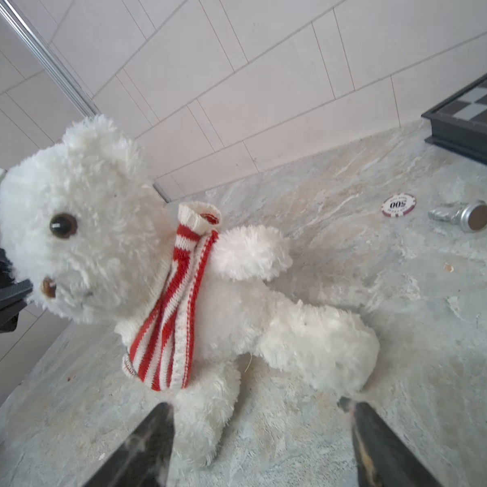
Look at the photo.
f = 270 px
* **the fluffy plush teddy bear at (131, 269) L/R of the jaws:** left
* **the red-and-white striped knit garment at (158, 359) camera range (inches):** 8.1
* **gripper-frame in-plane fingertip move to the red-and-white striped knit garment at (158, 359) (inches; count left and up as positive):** 2.8, -2.6
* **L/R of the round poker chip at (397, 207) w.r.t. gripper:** right
